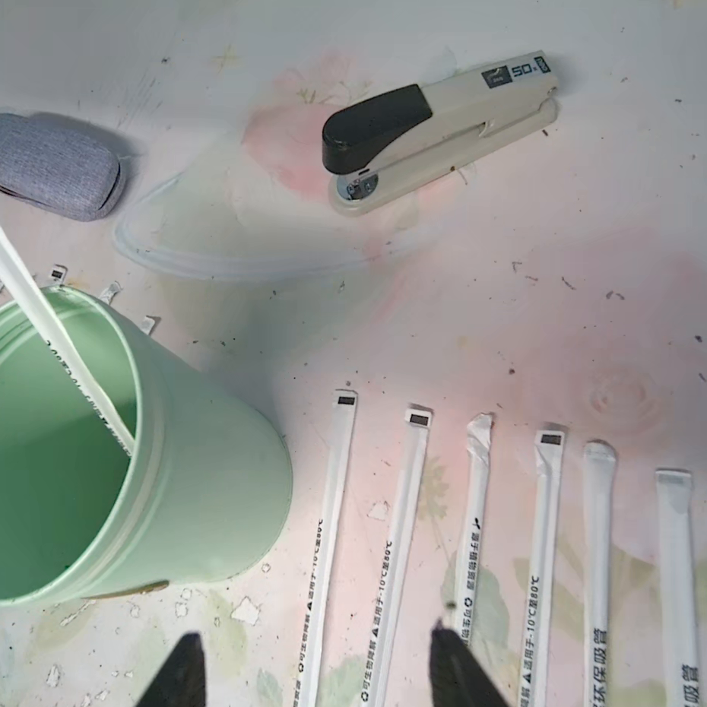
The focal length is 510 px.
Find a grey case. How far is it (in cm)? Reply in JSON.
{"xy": [40, 160], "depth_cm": 41.1}
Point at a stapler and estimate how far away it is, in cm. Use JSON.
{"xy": [410, 134], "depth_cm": 31.3}
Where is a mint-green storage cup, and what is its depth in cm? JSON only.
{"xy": [198, 502], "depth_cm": 20.9}
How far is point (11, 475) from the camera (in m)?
0.23
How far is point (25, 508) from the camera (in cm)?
23.7
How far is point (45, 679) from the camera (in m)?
0.32
